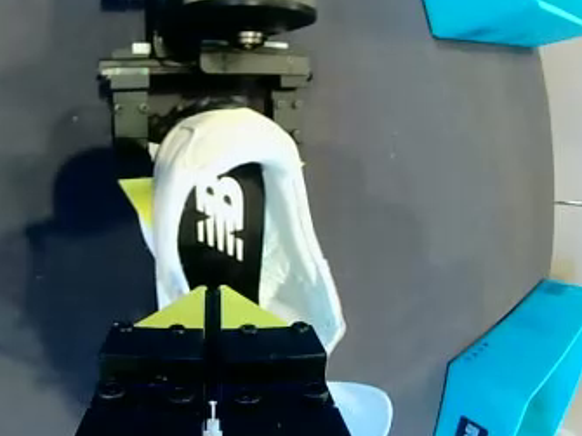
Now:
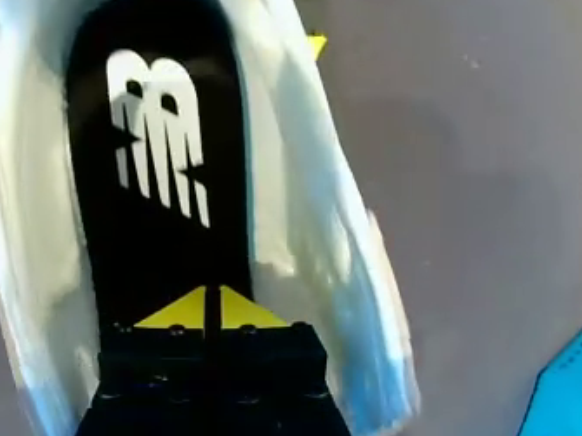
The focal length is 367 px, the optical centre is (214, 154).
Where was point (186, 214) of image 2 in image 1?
[230, 254]
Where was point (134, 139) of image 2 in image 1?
[207, 217]
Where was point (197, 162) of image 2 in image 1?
[239, 228]
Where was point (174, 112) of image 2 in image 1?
[229, 204]
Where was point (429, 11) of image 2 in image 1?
[367, 122]
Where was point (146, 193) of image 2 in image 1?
[211, 244]
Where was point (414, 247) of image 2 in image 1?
[345, 269]
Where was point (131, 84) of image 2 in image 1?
[208, 189]
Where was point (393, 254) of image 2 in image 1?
[332, 273]
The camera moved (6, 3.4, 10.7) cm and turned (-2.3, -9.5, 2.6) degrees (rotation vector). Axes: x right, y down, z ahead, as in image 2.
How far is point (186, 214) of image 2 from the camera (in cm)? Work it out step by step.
Same point in image 1: (230, 254)
Lens distortion: small
Without the rotation = (230, 254) rotated by (2.3, 9.5, -2.6) degrees = (296, 238)
Parallax in x = 296 − 186 = 110 px
Pixels from centre = 296 − 214 = 82 px
Depth = (focal length × move right − pixels from centre × move ahead) ÷ parallax = (367 × 6 − 82 × 10.7) ÷ 110 = (2202 − 877.4) ÷ 110 = 1324.6 ÷ 110 = 12.0 cm
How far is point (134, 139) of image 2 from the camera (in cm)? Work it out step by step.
Same point in image 1: (207, 217)
Lens distortion: small
Without the rotation = (207, 217) rotated by (2.3, 9.5, -2.6) degrees = (271, 201)
Parallax in x = 271 − 134 = 137 px
Pixels from centre = 271 − 214 = 57 px
Depth = (focal length × move right − pixels from centre × move ahead) ÷ parallax = (367 × 6 − 57 × 10.7) ÷ 137 = (2202 − 609.9) ÷ 137 = 1592.1 ÷ 137 = 11.6 cm
